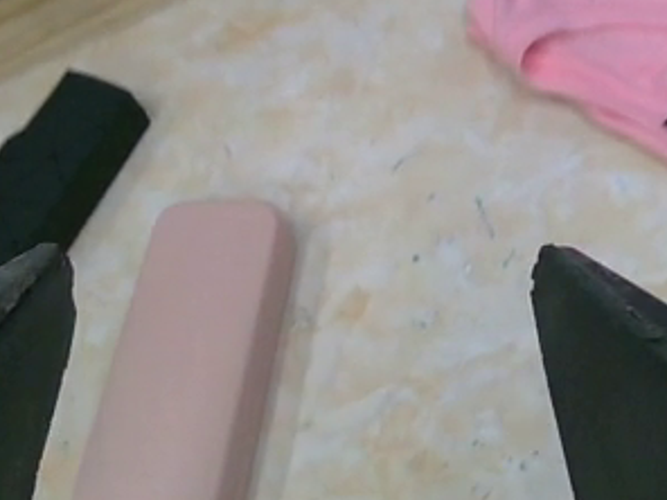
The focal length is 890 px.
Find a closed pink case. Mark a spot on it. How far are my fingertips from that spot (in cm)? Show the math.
Where the fingertips would meet: at (308, 262), depth ≈ 14.9 cm
Closed pink case: at (190, 365), depth ≈ 39.3 cm
Ahead = object depth − fingertip depth = 39.3 − 14.9 = 24.4 cm
Right of the fingertips ≈ -5.9 cm
Down from the fingertips ≈ 7.9 cm
Straight-line distance = √(ahead² + right² + down²) = √(24.4² + (-5.9)² + 7.9²) = 26.3 cm
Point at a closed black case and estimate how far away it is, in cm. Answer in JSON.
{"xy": [25, 185], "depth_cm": 47.4}
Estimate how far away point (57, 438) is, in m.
0.423
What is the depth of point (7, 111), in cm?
56.9
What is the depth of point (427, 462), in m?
0.371
